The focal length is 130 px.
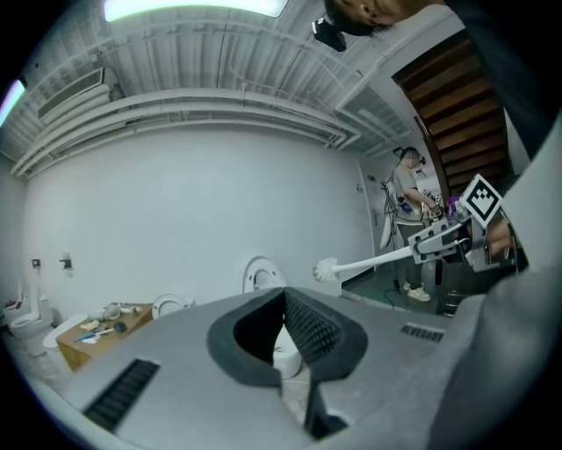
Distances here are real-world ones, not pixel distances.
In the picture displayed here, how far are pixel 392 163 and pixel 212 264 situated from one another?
13.043ft

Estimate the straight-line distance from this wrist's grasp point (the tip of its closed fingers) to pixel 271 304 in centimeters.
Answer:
2.8

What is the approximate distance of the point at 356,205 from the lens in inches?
75.39

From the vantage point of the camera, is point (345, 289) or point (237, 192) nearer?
point (237, 192)

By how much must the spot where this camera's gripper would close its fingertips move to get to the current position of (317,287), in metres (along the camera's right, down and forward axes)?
(0.435, 0.717, 1.370)

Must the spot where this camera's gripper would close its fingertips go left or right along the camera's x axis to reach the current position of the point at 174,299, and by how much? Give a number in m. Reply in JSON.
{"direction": "left", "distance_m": 0.818}

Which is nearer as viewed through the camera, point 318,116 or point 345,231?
point 318,116

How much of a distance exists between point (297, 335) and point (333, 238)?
1.701 metres

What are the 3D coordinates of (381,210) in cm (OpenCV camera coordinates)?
(198.1, -26.9, 223.3)

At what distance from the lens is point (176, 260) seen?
98.1 centimetres

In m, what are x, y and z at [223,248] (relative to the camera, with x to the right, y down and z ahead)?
(-0.527, 0.222, 1.153)

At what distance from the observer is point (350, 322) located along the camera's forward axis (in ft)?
0.182

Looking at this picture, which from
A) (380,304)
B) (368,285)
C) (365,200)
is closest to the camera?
(380,304)

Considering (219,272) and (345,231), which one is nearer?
(219,272)

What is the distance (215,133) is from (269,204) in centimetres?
101.8

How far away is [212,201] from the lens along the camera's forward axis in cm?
115.3

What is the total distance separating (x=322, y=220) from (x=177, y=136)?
6.348ft

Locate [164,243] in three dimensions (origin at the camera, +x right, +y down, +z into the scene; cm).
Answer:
(-103.8, 17.7, 95.5)

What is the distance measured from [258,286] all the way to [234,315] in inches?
47.85

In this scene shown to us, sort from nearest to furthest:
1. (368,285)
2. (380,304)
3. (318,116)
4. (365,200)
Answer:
(380,304) < (318,116) < (368,285) < (365,200)

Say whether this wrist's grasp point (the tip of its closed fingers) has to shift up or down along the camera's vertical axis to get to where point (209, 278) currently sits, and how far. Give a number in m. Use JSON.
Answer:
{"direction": "down", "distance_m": 0.441}

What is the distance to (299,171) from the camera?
1.558m

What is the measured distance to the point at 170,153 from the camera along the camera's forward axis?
40.14 inches

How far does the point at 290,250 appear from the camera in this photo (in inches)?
54.95

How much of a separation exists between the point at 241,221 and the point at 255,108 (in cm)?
116.7

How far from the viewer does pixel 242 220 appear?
1246 millimetres

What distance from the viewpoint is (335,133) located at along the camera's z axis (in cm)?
151.1
